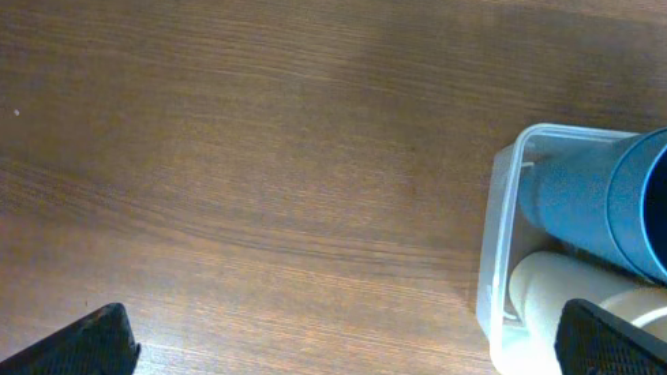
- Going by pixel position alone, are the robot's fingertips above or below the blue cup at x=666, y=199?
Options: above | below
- below
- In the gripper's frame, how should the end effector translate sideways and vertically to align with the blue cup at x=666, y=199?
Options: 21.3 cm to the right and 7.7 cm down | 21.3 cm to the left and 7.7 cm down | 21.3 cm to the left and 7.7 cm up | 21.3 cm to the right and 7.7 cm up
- 21.3 cm to the right and 7.7 cm down
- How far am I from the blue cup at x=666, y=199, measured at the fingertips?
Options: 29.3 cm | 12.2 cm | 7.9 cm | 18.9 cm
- 29.3 cm
